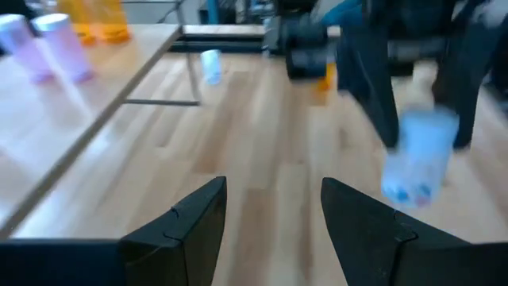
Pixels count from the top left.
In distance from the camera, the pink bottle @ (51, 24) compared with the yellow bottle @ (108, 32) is closer.
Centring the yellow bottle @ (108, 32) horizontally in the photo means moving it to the right.
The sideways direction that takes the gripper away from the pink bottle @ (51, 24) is right.
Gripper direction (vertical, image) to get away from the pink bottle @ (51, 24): down.
